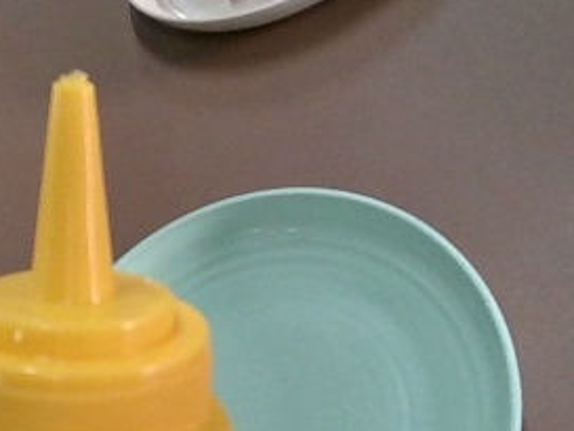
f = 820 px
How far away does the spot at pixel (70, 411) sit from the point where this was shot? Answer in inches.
Depth: 3.7 in.

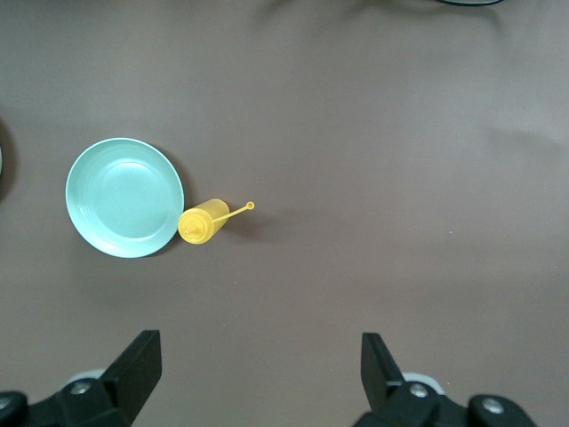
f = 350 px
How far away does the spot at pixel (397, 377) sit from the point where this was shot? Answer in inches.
Depth: 4.5 in.

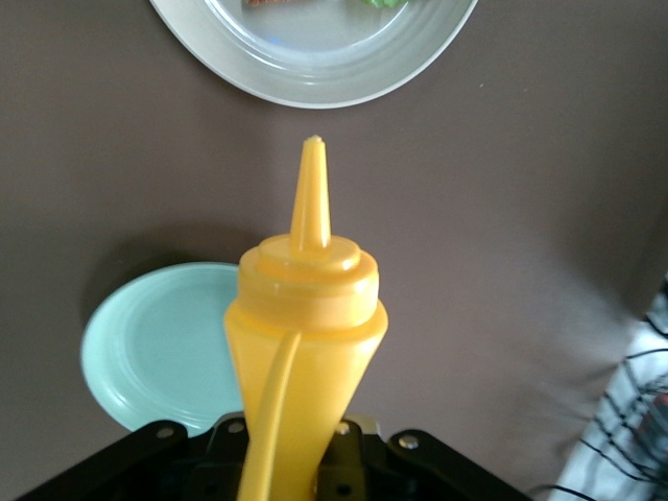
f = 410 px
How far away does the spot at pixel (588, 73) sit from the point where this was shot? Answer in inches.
Depth: 11.1 in.

